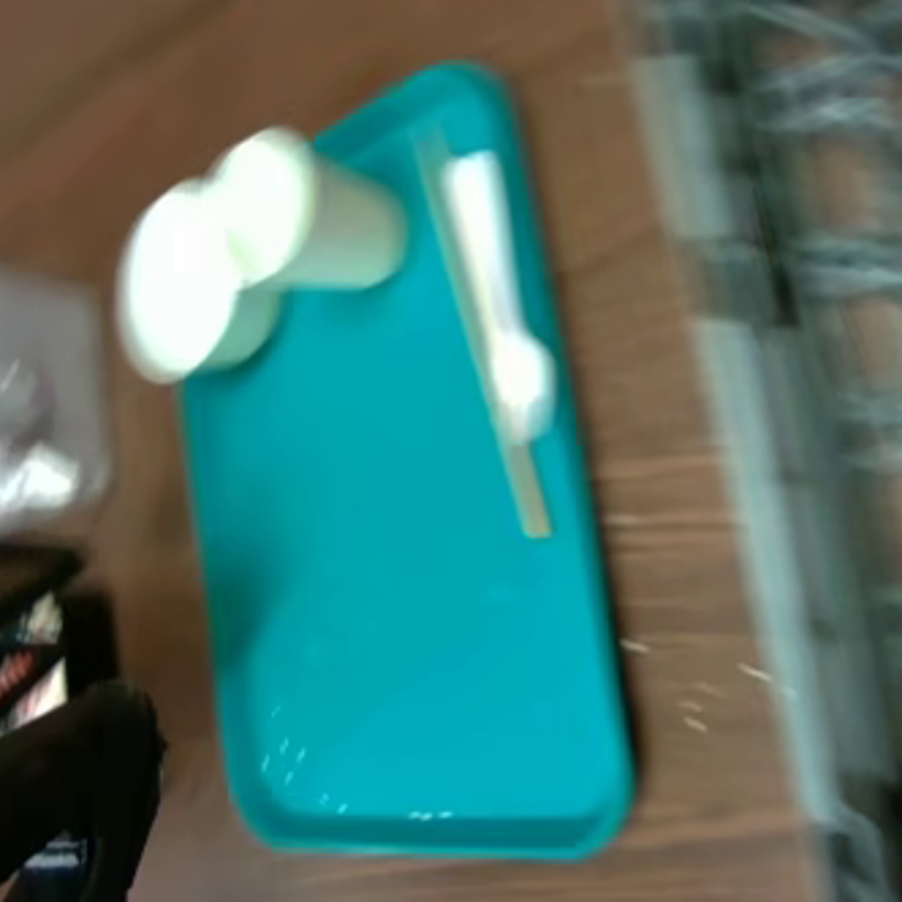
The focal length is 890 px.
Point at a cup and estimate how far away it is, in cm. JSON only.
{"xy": [313, 218], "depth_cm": 43.1}
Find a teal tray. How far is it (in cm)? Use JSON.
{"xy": [417, 672], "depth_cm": 48.7}
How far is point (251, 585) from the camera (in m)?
0.571
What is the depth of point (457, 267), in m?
0.478
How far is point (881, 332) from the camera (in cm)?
35.0
